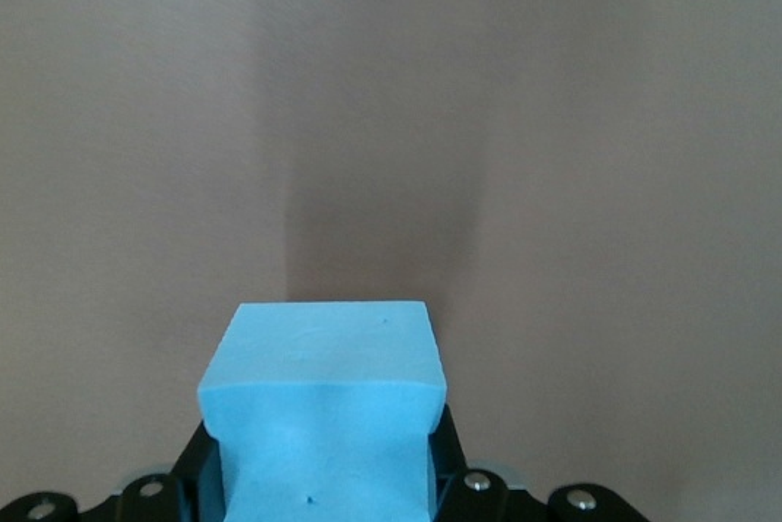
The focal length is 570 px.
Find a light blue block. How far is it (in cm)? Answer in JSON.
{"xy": [322, 394], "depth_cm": 13.0}
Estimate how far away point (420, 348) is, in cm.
14.5
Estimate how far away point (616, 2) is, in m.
0.214
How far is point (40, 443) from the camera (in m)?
0.235
